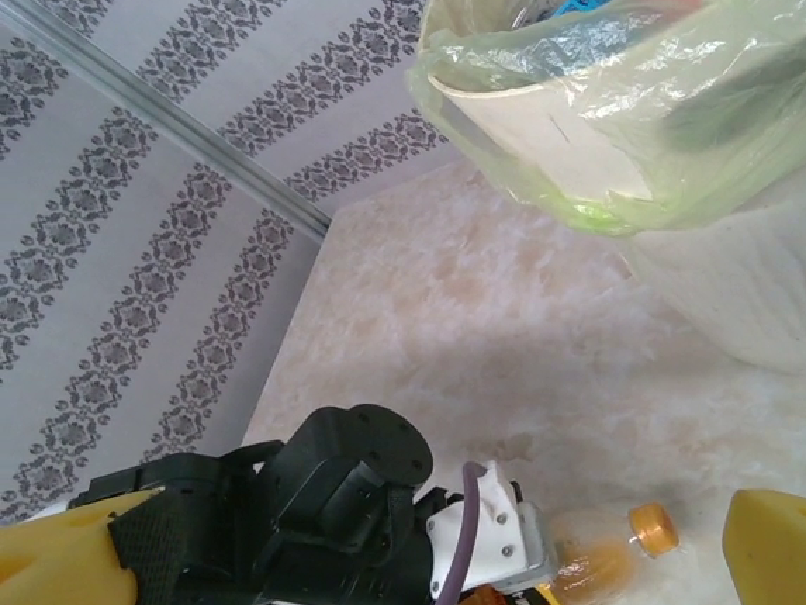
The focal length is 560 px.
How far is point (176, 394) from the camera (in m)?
0.842
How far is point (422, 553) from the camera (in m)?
0.338
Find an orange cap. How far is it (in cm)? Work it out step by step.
Position in the image: (651, 521)
Edge pixels: (638, 536), (672, 519)
Span in pixels = √((672 − 638)² + (536 − 519)²) = 38 px
Actual span ≈ 2.4 cm
Distance from the camera = focal length × actual span ÷ span in pixels = 560 × 2.4 ÷ 38 = 35.4 cm
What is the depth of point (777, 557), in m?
0.080
